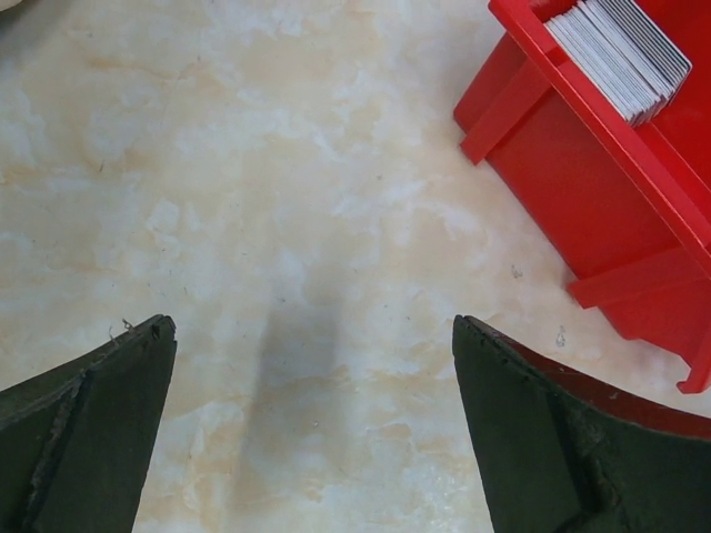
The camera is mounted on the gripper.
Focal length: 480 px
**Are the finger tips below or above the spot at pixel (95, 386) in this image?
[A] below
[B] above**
[B] above

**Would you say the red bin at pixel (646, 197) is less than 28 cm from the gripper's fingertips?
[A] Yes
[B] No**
[A] Yes

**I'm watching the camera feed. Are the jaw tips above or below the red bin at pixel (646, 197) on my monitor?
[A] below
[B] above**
[A] below

